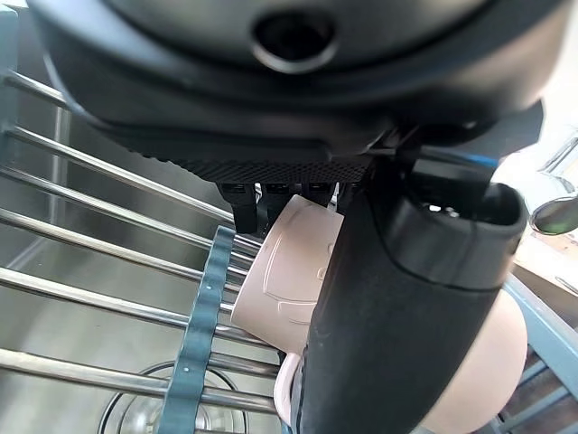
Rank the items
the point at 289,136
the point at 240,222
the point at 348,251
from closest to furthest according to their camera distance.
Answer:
the point at 289,136 < the point at 348,251 < the point at 240,222

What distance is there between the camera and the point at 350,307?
0.078 meters

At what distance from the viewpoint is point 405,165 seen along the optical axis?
62 millimetres

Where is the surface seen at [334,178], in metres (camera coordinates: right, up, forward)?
(0.011, 0.016, 0.090)

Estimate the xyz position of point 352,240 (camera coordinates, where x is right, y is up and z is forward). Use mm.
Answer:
(14, -4, 77)

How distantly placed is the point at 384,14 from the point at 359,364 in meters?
0.080

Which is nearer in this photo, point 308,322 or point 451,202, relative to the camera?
point 451,202

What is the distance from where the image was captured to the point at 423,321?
6.7cm

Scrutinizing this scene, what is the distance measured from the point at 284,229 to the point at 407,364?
0.074 m

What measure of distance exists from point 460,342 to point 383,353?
0.019 m

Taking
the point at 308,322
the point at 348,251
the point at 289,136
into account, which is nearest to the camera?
the point at 289,136

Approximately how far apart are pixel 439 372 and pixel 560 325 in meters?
0.198

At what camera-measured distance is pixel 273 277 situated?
0.120 metres

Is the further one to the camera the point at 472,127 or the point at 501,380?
the point at 501,380

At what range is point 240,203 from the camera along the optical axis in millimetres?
139

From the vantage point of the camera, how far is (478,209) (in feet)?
0.204

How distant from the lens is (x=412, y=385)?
7.6 centimetres

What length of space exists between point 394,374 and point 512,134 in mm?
65

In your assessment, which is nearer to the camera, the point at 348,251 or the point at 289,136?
the point at 289,136

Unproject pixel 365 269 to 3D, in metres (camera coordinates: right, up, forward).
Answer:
(0.017, -0.011, 0.072)

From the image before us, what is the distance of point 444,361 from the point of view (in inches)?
2.81

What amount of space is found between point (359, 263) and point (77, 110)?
0.231 ft

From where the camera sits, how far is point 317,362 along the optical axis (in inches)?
3.62
